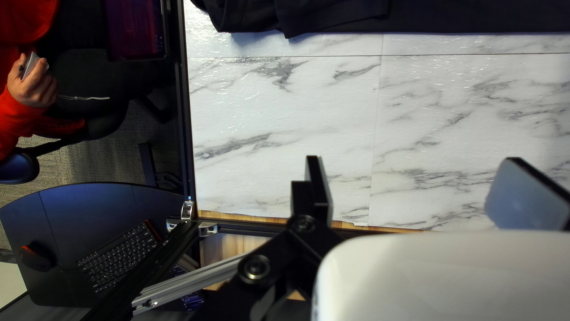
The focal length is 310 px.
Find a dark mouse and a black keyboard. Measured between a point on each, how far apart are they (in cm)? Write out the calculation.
Dark mouse: at (34, 258), depth ≈ 92.2 cm
Black keyboard: at (105, 265), depth ≈ 88.3 cm
Offset across the image ≈ 23.1 cm
Depth offset = 92.2 - 88.3 = 3.9 cm
Straight-line distance = √(offset across the image² + depth offset²) = √(23.1² + 3.9²) = 23.4 cm
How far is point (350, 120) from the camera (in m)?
0.49
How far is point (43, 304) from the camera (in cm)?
100.7
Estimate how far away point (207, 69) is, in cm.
51.1
